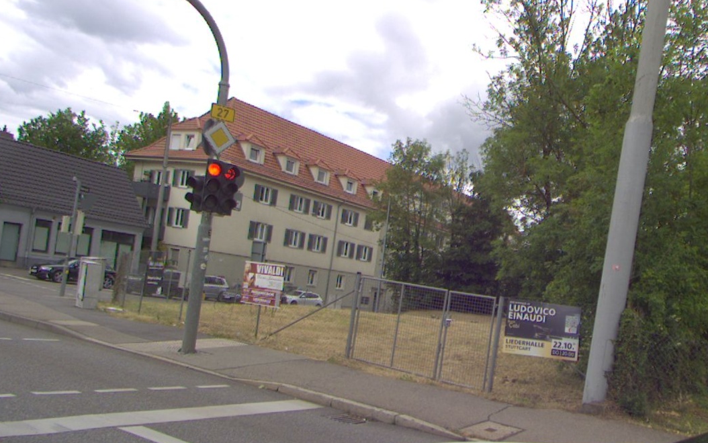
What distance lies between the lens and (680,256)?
9.82 meters

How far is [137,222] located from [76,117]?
475 inches

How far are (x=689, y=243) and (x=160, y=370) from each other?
879 cm

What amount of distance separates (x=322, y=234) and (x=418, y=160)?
1719 cm

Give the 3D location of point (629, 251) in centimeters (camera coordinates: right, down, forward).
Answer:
(392, 38, 900)

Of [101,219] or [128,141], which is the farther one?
[128,141]

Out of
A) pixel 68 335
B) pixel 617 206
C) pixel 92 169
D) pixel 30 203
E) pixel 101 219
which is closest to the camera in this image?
pixel 617 206

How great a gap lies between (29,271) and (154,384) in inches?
1437

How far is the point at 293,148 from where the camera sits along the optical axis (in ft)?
199

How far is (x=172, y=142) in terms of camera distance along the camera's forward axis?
2184 inches

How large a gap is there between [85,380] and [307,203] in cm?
5011

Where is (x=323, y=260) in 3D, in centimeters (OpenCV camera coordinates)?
(-258, 341, 6055)

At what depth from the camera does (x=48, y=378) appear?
8510mm

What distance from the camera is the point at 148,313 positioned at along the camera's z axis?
17758 mm

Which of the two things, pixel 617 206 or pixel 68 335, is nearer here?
pixel 617 206

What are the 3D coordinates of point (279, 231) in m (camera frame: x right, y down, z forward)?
(-5.94, 0.93, 56.26)

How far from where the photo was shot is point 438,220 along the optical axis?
43316 mm

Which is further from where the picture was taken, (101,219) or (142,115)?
(142,115)

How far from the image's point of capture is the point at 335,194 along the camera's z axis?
199ft

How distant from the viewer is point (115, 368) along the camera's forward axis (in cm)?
984

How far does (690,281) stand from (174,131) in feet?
165

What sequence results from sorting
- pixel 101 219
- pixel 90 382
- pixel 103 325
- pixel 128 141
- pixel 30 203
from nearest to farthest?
1. pixel 90 382
2. pixel 103 325
3. pixel 30 203
4. pixel 101 219
5. pixel 128 141

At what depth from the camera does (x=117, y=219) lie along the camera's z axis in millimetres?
45630
